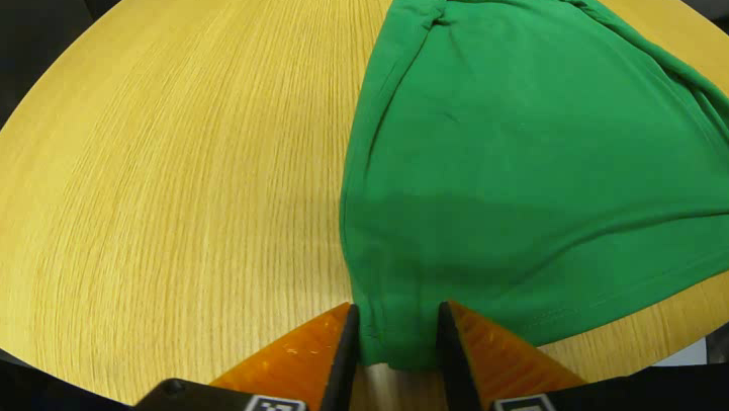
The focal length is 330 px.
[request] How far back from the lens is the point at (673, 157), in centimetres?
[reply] 14.3 centimetres.
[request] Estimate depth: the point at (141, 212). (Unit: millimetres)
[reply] 159 millimetres.
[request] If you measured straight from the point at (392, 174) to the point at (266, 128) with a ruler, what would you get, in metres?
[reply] 0.084 metres.
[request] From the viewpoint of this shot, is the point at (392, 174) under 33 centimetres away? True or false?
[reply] True.
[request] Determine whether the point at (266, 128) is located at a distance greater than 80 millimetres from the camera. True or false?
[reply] True.
